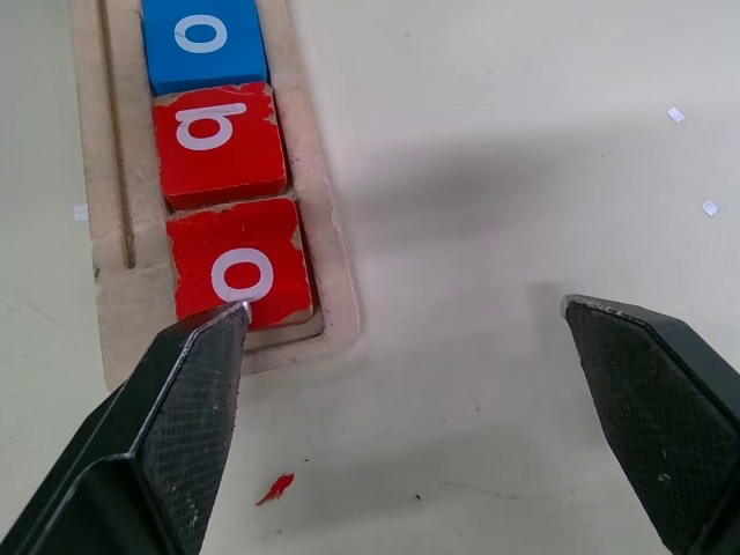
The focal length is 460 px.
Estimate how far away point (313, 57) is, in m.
0.146
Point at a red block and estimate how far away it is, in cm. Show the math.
Position in the image: (220, 147)
Edges: (158, 155), (280, 135)
Span in pixels = √((280 - 158)² + (155 - 135)²) = 124 px
Actual span ≈ 3.2 cm
Distance from the camera = focal length · actual span / span in pixels = 460 · 3.2 / 124 = 11.9 cm
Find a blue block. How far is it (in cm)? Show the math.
Position in the image: (204, 43)
Edges: (146, 48), (260, 33)
Span in pixels = √((260 - 146)² + (48 - 33)²) = 115 px
Actual span ≈ 3.1 cm
Distance from the camera = focal length · actual span / span in pixels = 460 · 3.1 / 115 = 12.4 cm
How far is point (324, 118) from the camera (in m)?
0.139
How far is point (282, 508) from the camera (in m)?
0.107
